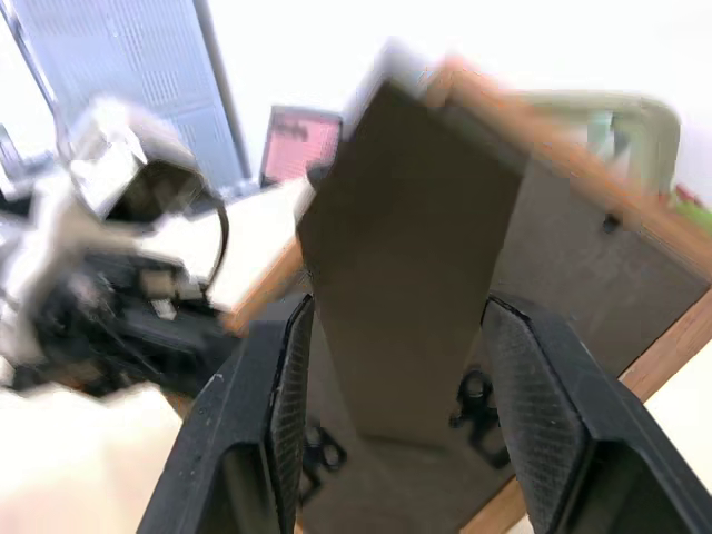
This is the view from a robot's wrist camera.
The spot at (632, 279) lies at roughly 126 mm from the camera.
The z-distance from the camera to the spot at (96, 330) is 154 mm.
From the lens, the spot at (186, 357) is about 138 mm away.
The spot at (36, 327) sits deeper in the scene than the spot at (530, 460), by 93 mm.
